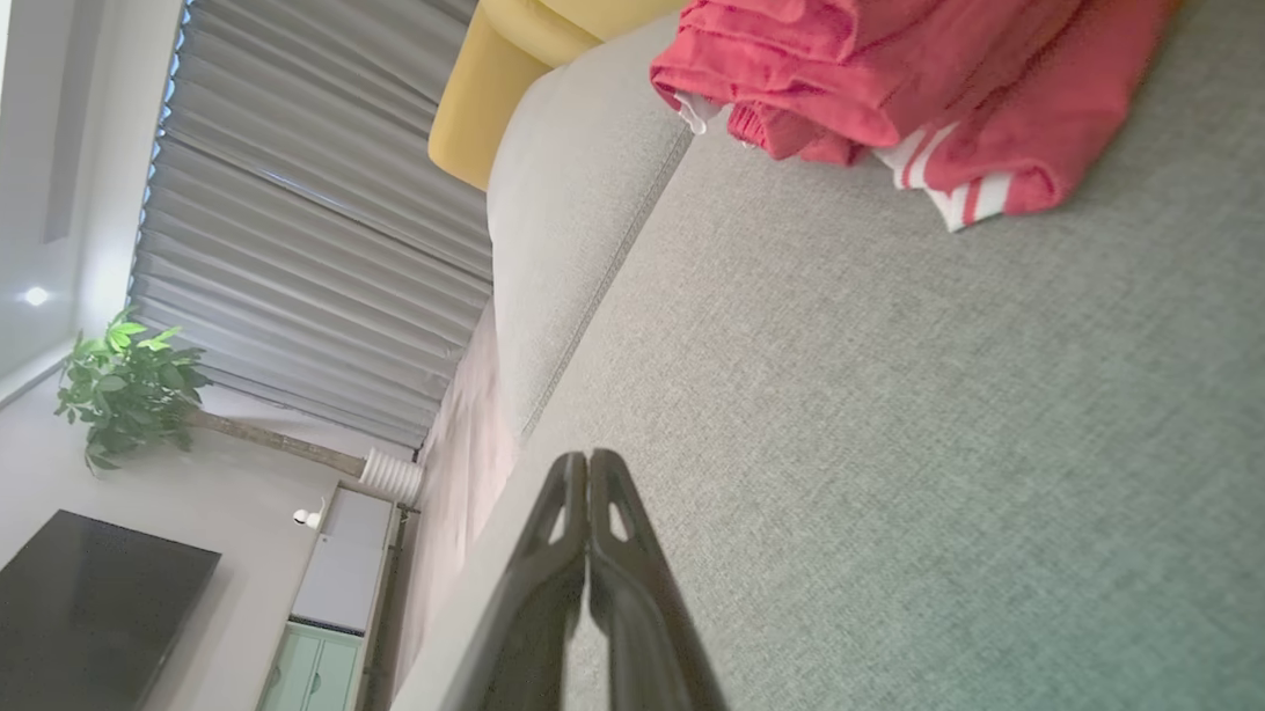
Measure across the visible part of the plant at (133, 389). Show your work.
Physical size ≈ 65.8 cm
Edge pixels: (100, 336), (168, 445)
Apparent size = √((168 - 100)² + (445 - 336)²) = 128 px
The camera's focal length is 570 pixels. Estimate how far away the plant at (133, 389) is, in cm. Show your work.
Distance = focal length × physical size / apparent size = 570 × 65.8 / 128 = 293.0 cm
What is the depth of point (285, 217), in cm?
340.3
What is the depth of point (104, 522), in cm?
250.6
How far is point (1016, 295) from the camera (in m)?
0.14
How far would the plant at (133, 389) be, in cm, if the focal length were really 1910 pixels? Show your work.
Distance = focal length × physical size / apparent size = 1910 × 65.8 / 128 = 981.9 cm
